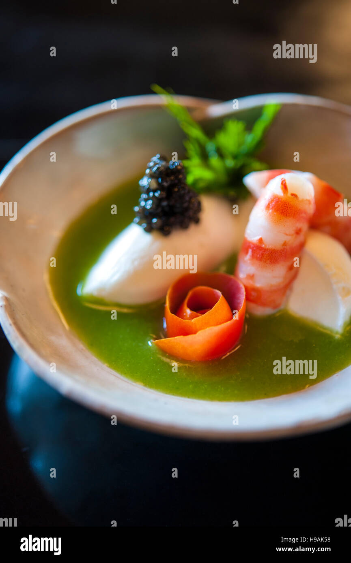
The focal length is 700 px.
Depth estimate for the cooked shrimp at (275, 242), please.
Roughly 0.223 metres from the viewpoint.
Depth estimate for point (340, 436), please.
Roughly 0.207 metres from the viewpoint.
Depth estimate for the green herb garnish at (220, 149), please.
Roughly 0.272 metres from the viewpoint.
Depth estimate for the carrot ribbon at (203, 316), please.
Roughly 0.219 metres from the viewpoint.
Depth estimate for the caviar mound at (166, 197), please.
Roughly 0.233 metres from the viewpoint.
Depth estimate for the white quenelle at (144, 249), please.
Roughly 0.242 metres from the viewpoint.
